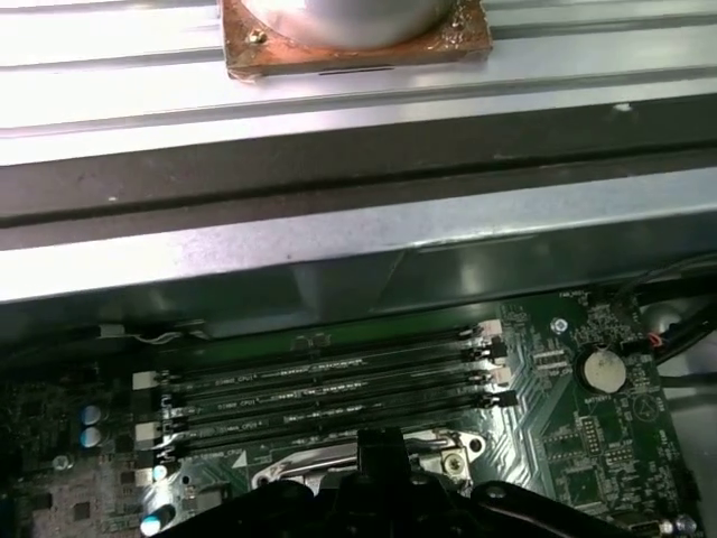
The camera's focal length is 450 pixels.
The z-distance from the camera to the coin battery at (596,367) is 204 millimeters.
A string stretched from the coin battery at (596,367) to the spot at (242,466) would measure 165 millimeters.
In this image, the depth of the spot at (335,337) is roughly 203 millimeters.
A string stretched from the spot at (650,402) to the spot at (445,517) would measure 164 millimeters.
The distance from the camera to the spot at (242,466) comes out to 190 millimeters.
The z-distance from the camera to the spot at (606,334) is 214 millimeters.
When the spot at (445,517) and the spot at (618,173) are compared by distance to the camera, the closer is the spot at (618,173).
